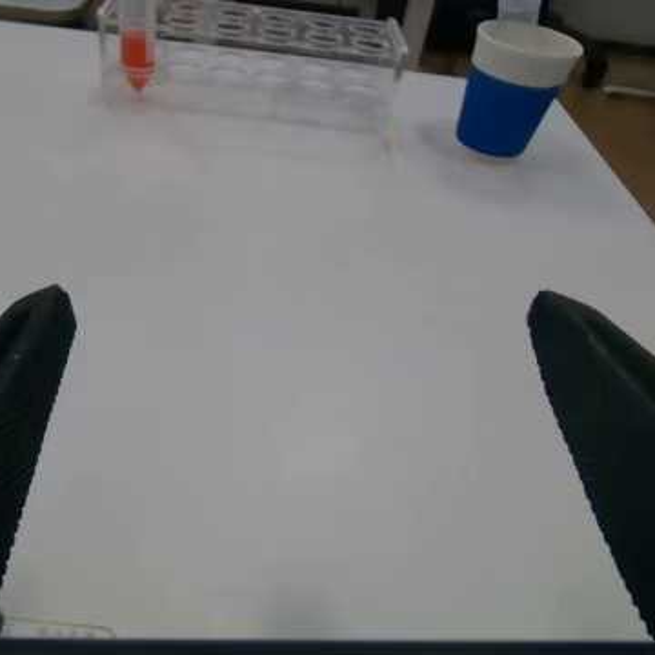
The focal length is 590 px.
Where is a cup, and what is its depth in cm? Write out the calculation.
Pixel: (526, 55)
Edge pixels: (468, 80), (552, 99)
Apparent size = √((552 - 468)² + (99 - 80)²) = 86 px
Real size ≈ 6.3 cm
Depth = focal length · real size / apparent size = 590 · 6.3 / 86 = 43.2 cm
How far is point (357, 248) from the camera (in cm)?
38.7
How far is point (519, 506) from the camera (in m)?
0.26
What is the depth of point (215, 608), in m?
0.22
